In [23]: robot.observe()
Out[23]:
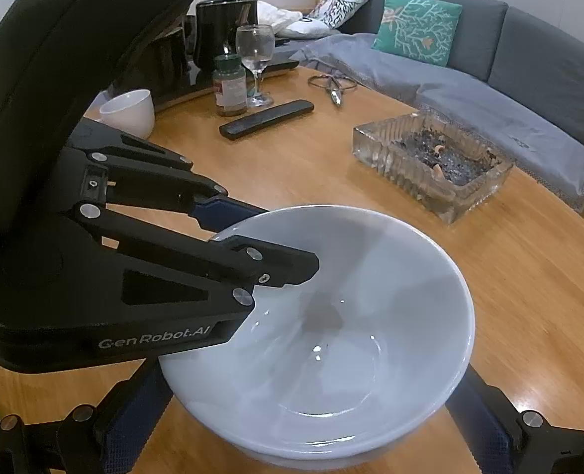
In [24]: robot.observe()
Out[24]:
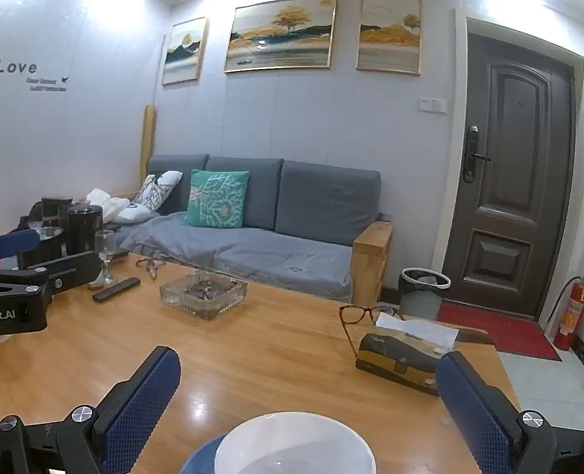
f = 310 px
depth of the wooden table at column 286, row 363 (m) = 0.49
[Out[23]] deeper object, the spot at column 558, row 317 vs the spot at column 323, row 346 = spot at column 558, row 317
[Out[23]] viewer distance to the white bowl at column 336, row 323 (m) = 0.15
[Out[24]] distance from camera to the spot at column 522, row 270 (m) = 1.70
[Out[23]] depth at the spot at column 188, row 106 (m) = 0.48
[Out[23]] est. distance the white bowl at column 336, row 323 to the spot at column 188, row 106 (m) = 0.48
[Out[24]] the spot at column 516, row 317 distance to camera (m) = 1.72
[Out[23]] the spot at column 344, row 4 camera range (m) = 1.37
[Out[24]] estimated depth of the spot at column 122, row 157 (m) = 2.14
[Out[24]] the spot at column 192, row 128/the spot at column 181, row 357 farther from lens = spot at column 192, row 128
